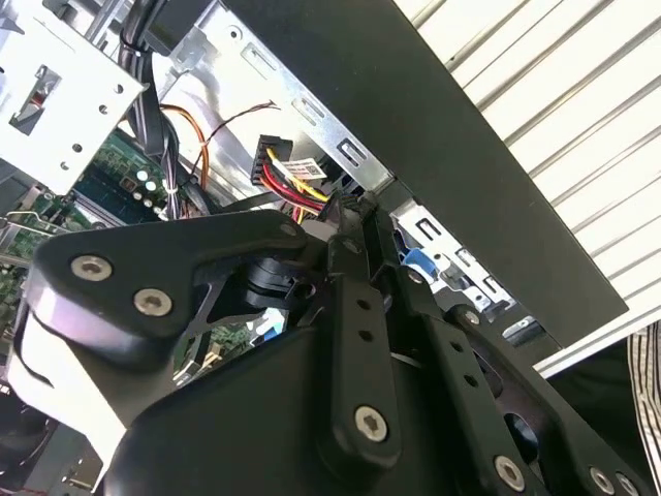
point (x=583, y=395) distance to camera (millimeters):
749
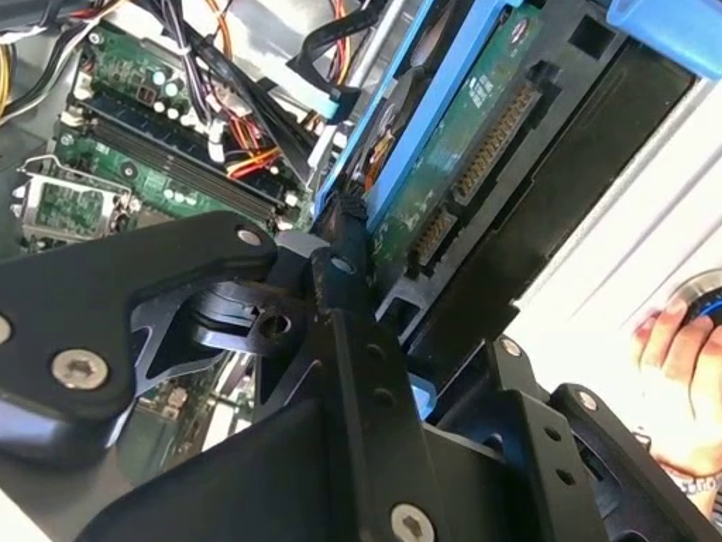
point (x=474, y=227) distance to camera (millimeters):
118
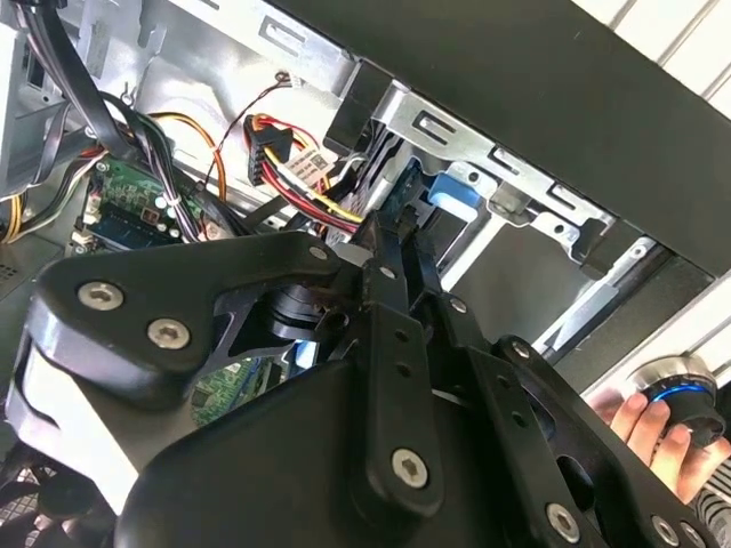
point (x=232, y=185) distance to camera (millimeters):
319
